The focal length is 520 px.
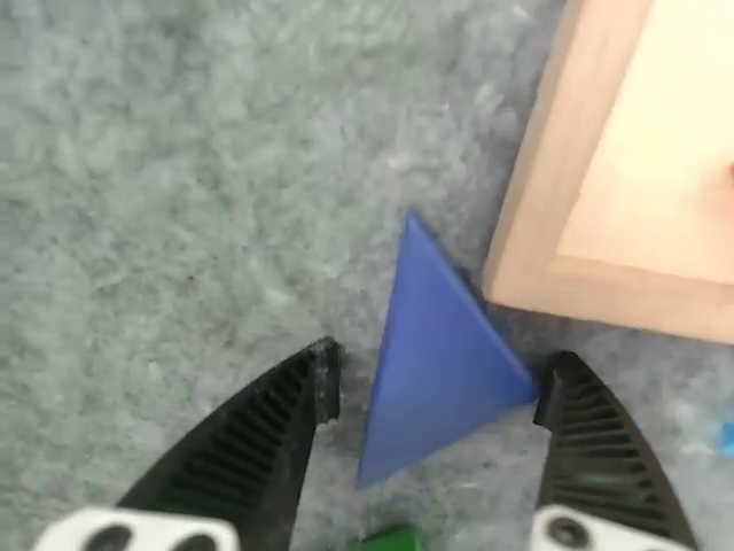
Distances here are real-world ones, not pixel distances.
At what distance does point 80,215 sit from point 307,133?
0.157ft

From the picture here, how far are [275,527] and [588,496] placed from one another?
0.051 metres

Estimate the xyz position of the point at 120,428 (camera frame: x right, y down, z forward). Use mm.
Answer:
(-59, 39, 128)

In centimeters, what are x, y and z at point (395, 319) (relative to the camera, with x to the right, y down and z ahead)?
(0.7, 1.1, 11.3)

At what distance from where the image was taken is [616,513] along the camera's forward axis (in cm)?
7.8

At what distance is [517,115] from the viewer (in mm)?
97

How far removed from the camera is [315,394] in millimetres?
114

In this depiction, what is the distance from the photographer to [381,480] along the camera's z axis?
14.0 centimetres

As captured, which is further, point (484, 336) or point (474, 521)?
point (474, 521)

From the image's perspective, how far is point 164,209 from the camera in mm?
103

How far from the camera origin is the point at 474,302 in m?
0.112

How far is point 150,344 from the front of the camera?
11.8 cm

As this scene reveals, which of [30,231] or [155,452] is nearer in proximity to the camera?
[30,231]

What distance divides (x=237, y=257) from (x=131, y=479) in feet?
0.234

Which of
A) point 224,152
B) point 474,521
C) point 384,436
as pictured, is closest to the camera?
point 224,152

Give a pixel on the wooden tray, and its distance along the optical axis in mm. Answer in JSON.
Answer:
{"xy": [540, 230], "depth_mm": 98}

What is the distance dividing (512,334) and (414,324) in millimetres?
25

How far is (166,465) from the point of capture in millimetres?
84
